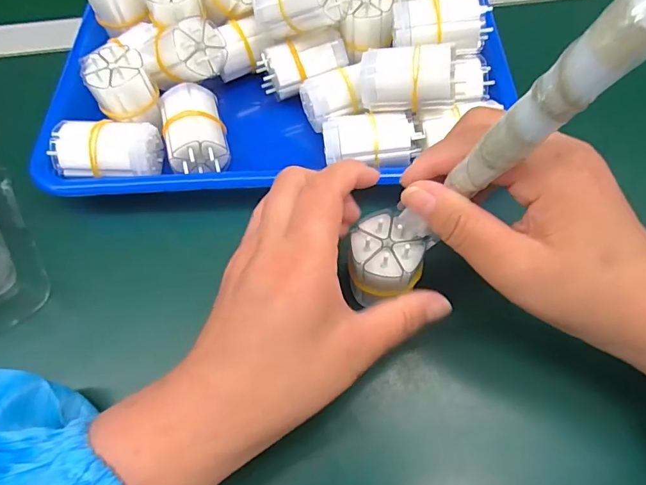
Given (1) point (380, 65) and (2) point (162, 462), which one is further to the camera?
(1) point (380, 65)

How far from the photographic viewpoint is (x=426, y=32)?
0.287m

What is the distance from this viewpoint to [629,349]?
0.186 meters

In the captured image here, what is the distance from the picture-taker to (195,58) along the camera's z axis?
29.5 centimetres

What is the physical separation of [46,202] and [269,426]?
238 mm

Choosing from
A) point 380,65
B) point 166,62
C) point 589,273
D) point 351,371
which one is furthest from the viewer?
point 166,62

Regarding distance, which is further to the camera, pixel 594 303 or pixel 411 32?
pixel 411 32

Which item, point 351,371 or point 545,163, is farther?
point 351,371

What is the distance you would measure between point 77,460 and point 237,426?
6.4 centimetres

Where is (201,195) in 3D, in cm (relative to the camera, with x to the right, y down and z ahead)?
(-8.6, -3.4, 32.4)

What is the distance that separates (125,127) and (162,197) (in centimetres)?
5.3

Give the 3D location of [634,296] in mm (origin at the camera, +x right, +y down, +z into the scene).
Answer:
(122, 21, 172)

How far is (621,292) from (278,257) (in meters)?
0.140

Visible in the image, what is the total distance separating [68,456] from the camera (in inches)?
7.35

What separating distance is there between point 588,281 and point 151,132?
0.269 meters

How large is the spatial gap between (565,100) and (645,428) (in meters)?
0.200

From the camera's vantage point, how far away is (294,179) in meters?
0.227

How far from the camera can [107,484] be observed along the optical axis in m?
0.179

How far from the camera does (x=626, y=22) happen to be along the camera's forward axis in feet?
0.364

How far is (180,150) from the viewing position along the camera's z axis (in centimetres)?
28.8

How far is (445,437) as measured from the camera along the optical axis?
27.6 cm

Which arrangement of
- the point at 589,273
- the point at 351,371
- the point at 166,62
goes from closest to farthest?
the point at 589,273 → the point at 351,371 → the point at 166,62

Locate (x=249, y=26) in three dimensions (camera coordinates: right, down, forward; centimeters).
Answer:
(-5.5, -16.4, 33.6)
